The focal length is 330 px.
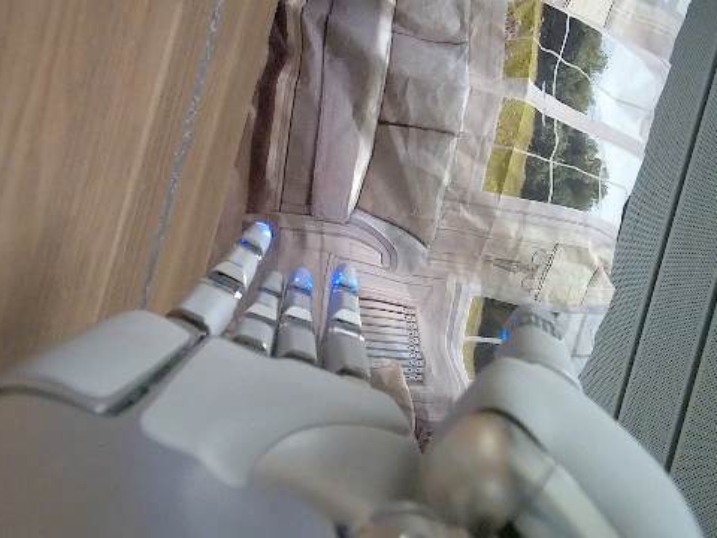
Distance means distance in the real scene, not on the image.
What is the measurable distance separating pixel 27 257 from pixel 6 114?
0.068m

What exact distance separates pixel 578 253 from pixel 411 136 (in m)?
0.375

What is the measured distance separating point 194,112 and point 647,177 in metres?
1.637

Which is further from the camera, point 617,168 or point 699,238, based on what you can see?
point 699,238

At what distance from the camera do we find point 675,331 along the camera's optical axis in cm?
132.2

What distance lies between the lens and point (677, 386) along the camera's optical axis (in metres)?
1.259

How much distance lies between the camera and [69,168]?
7.08 inches

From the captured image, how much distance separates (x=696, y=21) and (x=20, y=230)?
6.592ft

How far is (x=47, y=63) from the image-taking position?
0.488 ft

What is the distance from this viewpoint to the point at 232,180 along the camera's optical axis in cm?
57.9

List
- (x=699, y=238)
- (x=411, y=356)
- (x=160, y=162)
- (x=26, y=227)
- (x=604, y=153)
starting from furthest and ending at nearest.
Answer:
(x=699, y=238)
(x=604, y=153)
(x=411, y=356)
(x=160, y=162)
(x=26, y=227)

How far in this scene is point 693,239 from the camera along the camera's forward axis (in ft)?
4.488

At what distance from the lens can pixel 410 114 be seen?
0.612 metres

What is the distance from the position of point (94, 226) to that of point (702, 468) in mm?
1643

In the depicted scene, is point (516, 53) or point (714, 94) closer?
point (516, 53)

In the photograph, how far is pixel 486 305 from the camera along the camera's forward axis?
0.702 metres

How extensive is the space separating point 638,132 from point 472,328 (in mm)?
529

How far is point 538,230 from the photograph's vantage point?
0.644 meters

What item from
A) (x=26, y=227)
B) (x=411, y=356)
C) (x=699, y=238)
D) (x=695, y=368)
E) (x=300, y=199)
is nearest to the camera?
(x=26, y=227)

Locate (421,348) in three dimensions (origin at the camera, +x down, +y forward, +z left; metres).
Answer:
(0.140, 0.636, -0.116)

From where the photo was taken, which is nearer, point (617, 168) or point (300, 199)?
point (300, 199)

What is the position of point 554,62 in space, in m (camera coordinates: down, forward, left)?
(-0.353, 0.667, -0.360)

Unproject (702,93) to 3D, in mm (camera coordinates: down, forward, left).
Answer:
(-593, 1368, -1256)
